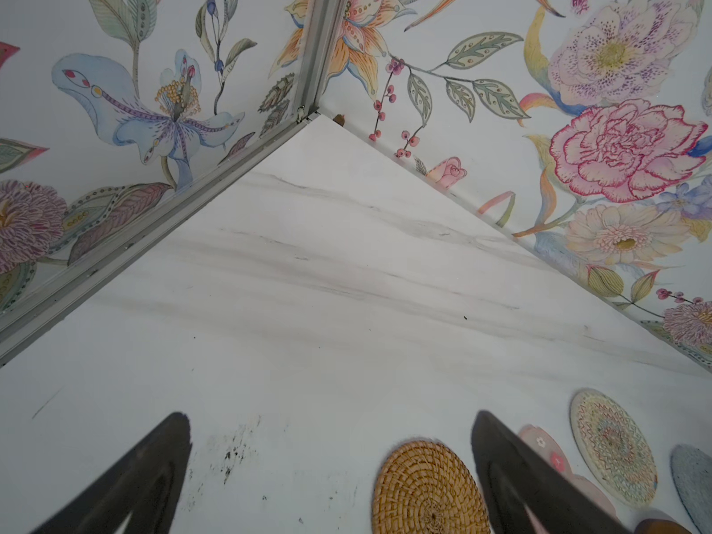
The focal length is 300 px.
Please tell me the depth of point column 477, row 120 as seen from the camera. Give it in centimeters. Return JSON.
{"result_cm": 46.9}
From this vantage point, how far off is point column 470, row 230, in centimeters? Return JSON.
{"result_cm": 48.4}
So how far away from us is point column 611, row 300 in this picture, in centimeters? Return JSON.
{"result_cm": 55.8}
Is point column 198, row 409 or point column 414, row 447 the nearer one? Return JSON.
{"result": "point column 198, row 409"}
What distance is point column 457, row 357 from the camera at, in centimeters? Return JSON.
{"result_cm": 35.1}
